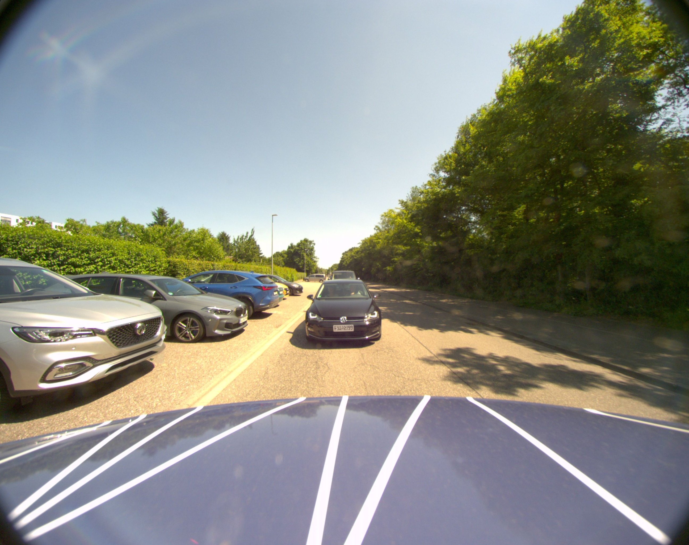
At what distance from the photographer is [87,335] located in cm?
273

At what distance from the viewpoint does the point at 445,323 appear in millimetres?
8959

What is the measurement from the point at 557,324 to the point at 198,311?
11.2 metres

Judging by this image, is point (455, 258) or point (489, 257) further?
point (455, 258)

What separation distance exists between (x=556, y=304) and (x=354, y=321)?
11.0 meters

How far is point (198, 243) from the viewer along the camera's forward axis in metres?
17.7

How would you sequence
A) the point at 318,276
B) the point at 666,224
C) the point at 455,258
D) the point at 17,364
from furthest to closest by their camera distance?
the point at 318,276 > the point at 455,258 > the point at 666,224 > the point at 17,364

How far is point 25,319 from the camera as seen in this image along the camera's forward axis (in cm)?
279

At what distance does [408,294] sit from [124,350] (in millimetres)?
20555

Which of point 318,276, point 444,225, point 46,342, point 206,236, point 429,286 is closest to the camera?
point 46,342

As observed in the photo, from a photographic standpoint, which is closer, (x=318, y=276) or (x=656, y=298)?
(x=656, y=298)

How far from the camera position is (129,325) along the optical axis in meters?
3.24

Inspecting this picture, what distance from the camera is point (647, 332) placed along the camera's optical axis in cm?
721

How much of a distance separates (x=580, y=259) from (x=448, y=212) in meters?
10.8

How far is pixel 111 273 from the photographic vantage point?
881 centimetres

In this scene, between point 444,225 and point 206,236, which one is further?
point 444,225

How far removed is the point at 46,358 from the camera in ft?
8.03

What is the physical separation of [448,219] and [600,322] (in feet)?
42.1

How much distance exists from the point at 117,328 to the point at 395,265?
37194 millimetres

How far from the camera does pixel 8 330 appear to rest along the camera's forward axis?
2.45 m

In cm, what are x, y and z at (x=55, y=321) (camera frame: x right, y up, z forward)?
(-345, -55, 288)

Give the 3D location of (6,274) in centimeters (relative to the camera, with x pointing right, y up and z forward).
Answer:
(-488, 1, 348)

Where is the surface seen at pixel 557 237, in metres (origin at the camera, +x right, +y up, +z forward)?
(9.64, 1.71, 11.02)
